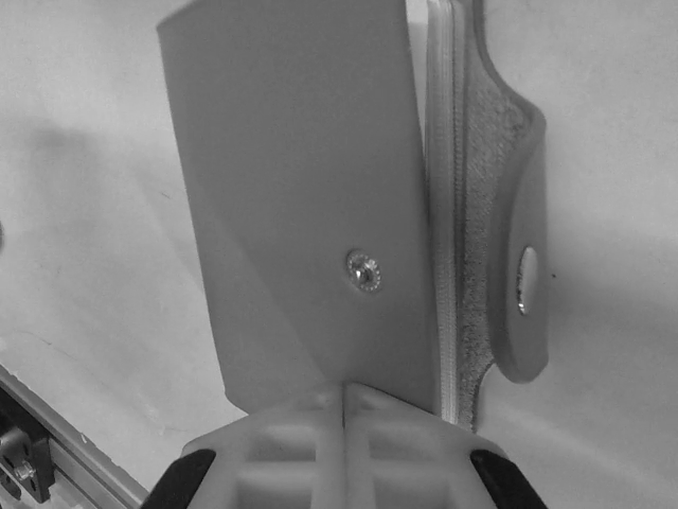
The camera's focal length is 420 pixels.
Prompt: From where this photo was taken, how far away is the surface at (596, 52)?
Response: 7.0 centimetres or so.

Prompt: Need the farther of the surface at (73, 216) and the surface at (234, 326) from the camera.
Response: The surface at (73, 216) lies farther out.

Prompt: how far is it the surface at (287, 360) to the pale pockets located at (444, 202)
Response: My estimate is 5.5 centimetres.

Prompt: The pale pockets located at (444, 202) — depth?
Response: It's roughly 8.6 centimetres from the lens.

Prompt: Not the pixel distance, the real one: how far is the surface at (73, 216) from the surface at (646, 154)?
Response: Approximately 19.8 centimetres.

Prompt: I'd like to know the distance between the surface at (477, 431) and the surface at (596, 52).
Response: It's about 8.5 centimetres.

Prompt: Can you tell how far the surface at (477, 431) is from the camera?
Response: Around 10.3 centimetres.

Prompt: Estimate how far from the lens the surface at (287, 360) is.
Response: Maybe 10.6 centimetres.

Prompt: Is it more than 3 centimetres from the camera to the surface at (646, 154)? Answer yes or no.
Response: yes

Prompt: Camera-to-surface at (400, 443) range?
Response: Close to 7.3 centimetres.

